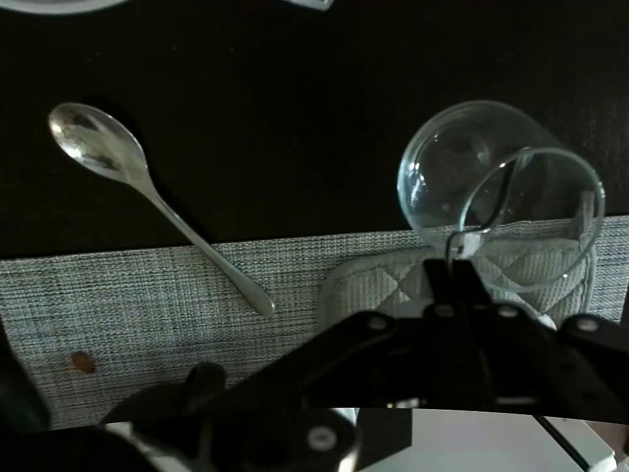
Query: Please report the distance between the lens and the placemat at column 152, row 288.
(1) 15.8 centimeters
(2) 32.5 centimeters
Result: (2)
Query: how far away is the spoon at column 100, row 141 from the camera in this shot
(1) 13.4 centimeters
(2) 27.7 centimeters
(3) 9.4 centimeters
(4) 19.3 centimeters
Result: (2)
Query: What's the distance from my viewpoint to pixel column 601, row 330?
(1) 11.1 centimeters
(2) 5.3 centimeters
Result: (1)
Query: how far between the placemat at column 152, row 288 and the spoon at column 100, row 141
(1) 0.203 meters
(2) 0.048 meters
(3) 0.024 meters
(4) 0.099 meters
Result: (4)
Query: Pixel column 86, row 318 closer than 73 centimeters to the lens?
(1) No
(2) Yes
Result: (2)
